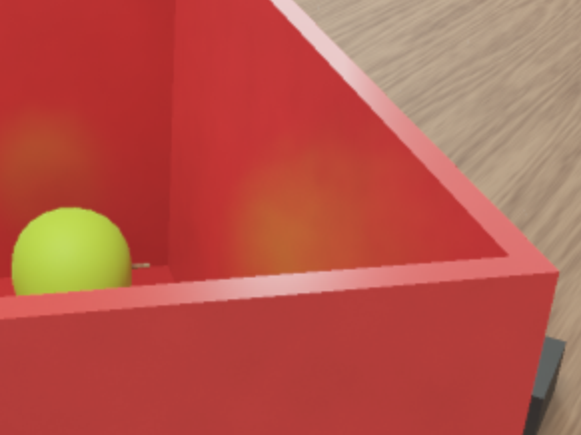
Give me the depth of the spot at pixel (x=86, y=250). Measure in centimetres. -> About 57.3cm.
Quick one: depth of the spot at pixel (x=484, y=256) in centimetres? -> Its depth is about 27.8cm.
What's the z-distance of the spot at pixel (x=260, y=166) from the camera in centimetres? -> About 46.9cm from the camera.
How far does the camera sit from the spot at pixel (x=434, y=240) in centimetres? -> 30.6cm.
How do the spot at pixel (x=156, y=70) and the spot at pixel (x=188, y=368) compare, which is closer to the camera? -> The closer one is the spot at pixel (x=188, y=368).
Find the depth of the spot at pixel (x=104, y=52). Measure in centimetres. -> About 61.3cm from the camera.
